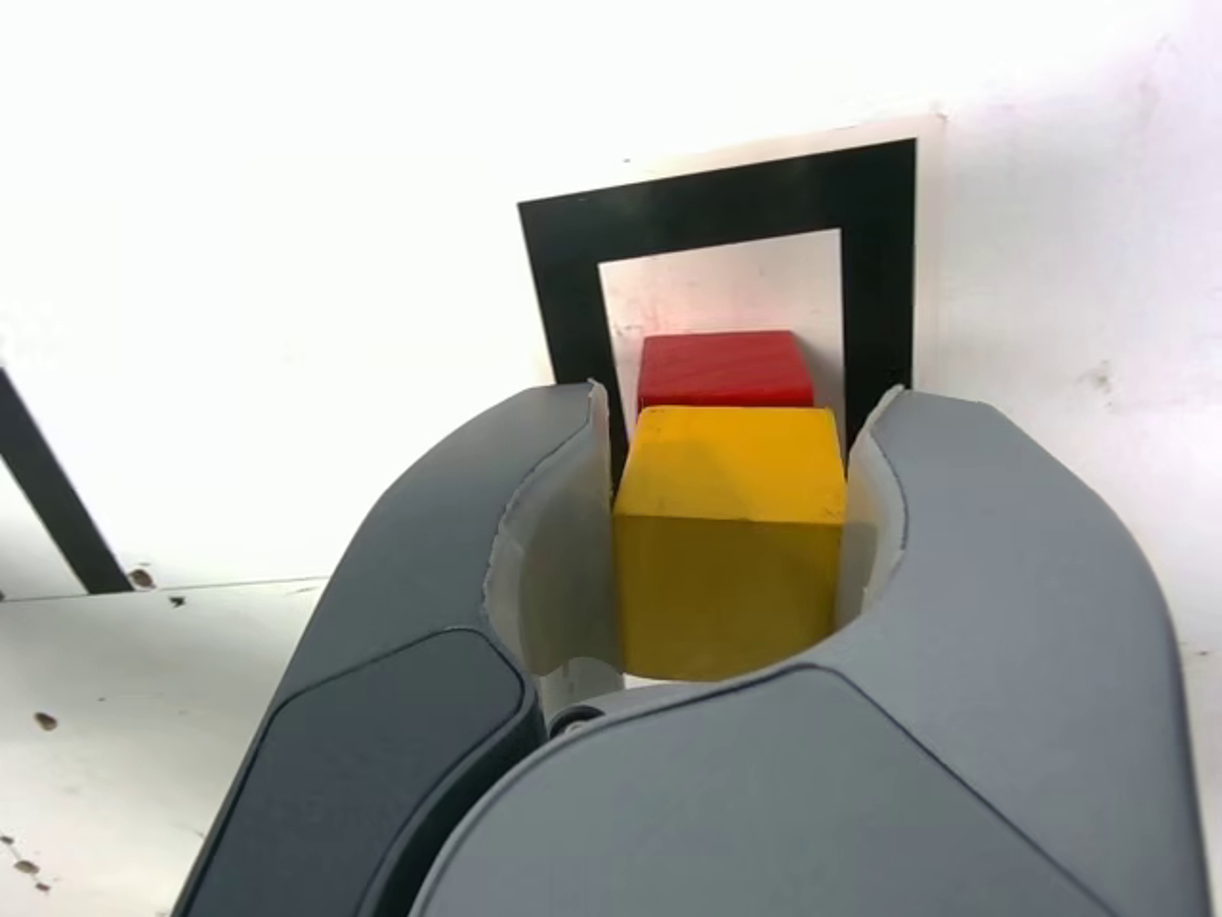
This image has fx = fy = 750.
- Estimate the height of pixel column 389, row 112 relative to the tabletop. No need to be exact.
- 0.00 meters
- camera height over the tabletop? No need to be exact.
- 0.20 meters
